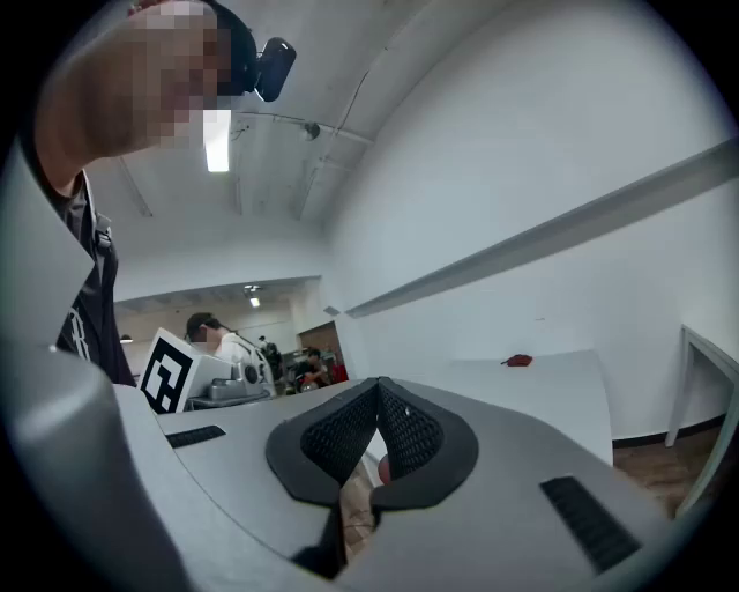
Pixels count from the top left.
<question>Does the point at (x=340, y=243) lie beyond 90 centimetres of the camera? Format: JSON</question>
<answer>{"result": true}</answer>
<question>I need the actual distance from the point at (x=340, y=243) to the point at (x=352, y=139), not the on-screen one. In cm, please. Format: JSON</question>
<answer>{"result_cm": 116.8}</answer>
<question>Between the point at (x=456, y=179) and the point at (x=398, y=179), how far is it (cm)? Format: JSON</question>
<answer>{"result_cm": 50.5}</answer>
<question>How far back is the point at (x=352, y=139) relative to the point at (x=517, y=334), as seen by the camera (cm)? Format: JSON</question>
<answer>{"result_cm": 51.2}</answer>
<question>How far away does the point at (x=365, y=251) sit from the point where this was shot (cm)? Format: JSON</question>
<answer>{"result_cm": 168.9}</answer>
<question>In this image, which is closer: the point at (x=490, y=150) or the point at (x=398, y=179)? Format: JSON</question>
<answer>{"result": "point at (x=490, y=150)"}</answer>
<question>Depth to the point at (x=456, y=179), please. In cm, please. Format: JSON</question>
<answer>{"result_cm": 82.2}</answer>
